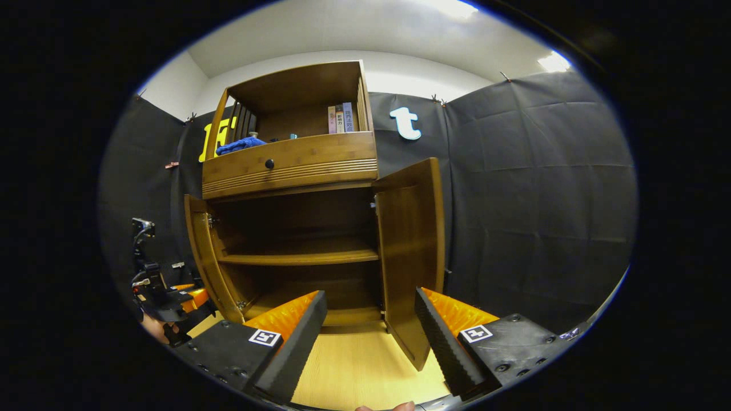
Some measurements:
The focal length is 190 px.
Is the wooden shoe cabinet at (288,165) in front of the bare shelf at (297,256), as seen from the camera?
yes
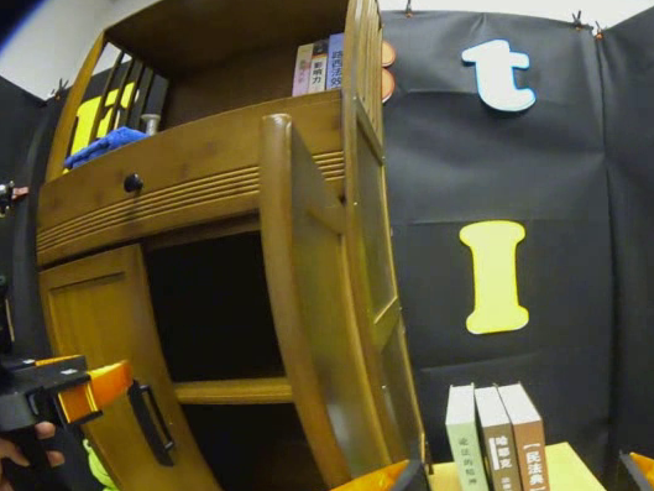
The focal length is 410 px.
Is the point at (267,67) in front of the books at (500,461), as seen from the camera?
no
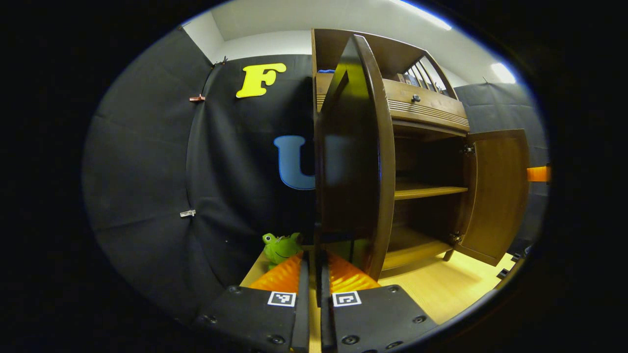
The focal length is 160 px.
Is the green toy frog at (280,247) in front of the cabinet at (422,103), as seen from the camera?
no
